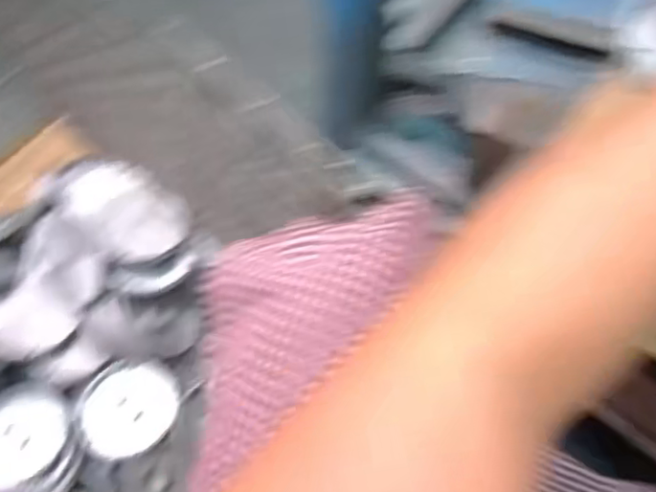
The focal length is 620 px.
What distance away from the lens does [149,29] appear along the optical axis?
1245mm

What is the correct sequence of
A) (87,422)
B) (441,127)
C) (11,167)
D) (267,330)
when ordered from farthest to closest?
(11,167) → (87,422) → (441,127) → (267,330)

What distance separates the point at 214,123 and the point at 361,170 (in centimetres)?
86.6

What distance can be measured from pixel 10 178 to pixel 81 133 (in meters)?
0.16

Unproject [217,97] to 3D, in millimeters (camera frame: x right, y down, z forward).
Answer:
(-243, -328, 1360)

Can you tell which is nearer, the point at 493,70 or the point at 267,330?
the point at 267,330

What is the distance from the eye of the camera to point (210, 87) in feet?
4.41

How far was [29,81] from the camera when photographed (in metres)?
1.14

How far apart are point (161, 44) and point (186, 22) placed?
0.07m

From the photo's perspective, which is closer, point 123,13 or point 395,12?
point 395,12

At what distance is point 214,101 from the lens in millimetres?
1357

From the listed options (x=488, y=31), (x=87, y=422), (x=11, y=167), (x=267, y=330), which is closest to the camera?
(x=267, y=330)

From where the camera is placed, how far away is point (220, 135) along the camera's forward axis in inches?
54.19

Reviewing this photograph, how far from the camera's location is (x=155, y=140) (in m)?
1.30

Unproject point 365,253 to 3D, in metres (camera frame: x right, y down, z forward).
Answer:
(0.022, 0.004, 0.365)

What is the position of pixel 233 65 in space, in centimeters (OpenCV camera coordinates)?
(-21.1, -40.1, 137.2)

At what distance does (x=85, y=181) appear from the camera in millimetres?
1043

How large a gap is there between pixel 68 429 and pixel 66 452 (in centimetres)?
3.3

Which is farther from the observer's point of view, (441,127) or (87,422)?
(87,422)

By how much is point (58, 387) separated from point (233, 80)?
75.6cm

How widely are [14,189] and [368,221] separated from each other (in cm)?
102.4

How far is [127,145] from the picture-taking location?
1267 mm

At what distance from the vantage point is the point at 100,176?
1.05m
